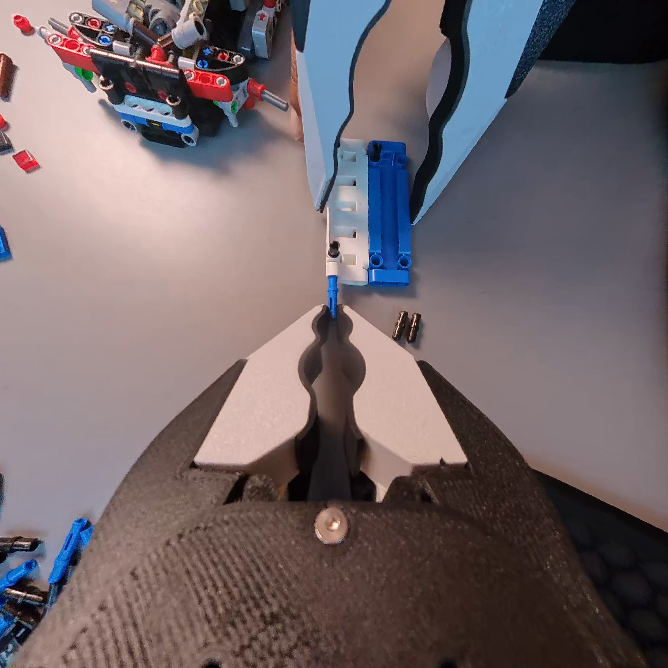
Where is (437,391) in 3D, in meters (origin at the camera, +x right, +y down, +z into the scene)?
(0.031, 0.017, 0.084)

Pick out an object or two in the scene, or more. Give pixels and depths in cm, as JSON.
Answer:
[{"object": "white connector", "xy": [333, 266], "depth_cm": 14.6}, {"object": "thin blue plastic pin", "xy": [332, 294], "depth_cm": 14.5}, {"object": "grey tabletop", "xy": [151, 275], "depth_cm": 15.0}]

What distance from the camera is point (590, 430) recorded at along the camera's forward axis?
15.8 centimetres

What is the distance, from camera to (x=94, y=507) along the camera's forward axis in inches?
5.11

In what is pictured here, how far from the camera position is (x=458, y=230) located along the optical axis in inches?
6.74

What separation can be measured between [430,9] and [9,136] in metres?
0.277

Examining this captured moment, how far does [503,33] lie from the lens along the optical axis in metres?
0.101

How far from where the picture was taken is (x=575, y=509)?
0.433ft

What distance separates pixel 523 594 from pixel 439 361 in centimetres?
12.1

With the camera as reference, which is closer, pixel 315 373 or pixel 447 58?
pixel 315 373

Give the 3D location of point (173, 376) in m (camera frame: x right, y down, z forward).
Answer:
(-0.082, 0.022, 0.143)

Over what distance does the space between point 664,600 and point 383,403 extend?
17.5 centimetres

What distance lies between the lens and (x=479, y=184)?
17.8 centimetres

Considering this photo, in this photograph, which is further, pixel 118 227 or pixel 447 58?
pixel 118 227

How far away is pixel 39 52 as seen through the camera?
6.48 inches

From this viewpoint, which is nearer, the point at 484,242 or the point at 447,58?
the point at 447,58

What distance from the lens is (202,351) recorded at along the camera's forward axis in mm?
146

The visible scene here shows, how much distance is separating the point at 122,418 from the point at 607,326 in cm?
27.5
